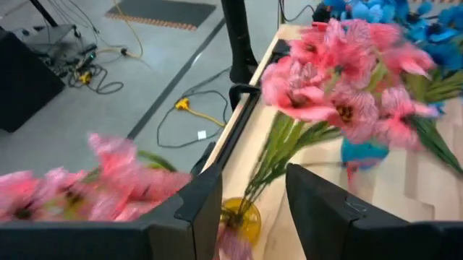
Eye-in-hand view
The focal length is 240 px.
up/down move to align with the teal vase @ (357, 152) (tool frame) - down by 107 mm
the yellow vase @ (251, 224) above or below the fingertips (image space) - below
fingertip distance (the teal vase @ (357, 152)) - 335 mm
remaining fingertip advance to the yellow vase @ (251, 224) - 193 mm
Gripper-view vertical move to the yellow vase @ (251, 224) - down
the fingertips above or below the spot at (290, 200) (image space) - above
